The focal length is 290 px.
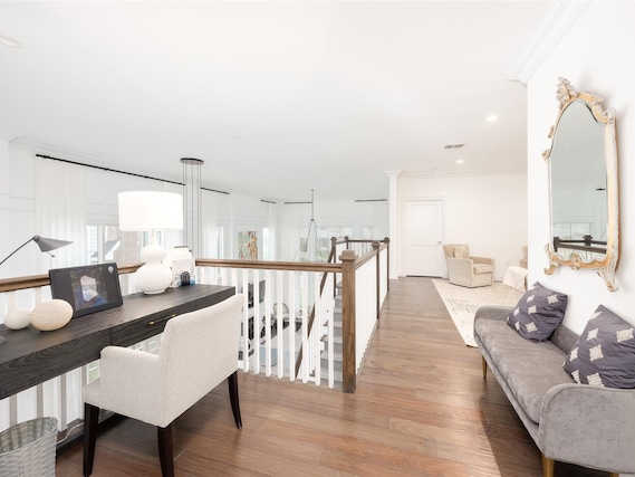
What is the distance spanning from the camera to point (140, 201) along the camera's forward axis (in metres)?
1.88

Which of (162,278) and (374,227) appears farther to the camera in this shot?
(374,227)

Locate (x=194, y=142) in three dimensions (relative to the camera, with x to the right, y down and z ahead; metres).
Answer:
(-1.74, -1.36, 4.07)

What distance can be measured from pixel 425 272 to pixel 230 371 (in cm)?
614

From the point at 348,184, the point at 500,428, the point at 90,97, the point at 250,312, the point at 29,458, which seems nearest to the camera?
the point at 29,458

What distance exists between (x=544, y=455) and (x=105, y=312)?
2283 mm

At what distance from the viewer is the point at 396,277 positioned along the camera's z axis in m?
6.68

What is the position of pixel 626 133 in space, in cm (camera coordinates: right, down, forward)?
(150, -51, 143)

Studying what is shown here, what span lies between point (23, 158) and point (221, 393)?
14.1 feet

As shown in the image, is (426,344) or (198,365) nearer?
(198,365)

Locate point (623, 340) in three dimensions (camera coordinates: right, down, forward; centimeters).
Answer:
(131, 44, 127)

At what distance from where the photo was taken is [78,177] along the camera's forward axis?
175 inches

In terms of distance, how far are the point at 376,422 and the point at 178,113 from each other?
11.1 feet

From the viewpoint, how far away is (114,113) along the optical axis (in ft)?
9.90

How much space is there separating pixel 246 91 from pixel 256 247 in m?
7.33

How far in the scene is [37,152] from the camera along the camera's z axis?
3.99 metres

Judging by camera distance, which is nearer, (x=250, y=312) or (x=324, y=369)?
(x=324, y=369)

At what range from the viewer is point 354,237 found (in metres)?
10.4

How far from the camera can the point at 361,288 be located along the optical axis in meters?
2.51

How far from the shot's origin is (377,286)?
395cm

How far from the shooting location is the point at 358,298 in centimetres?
239

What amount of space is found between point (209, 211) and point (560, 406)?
23.2ft

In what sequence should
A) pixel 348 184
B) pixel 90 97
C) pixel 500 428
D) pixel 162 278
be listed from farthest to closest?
pixel 348 184 > pixel 90 97 > pixel 162 278 > pixel 500 428
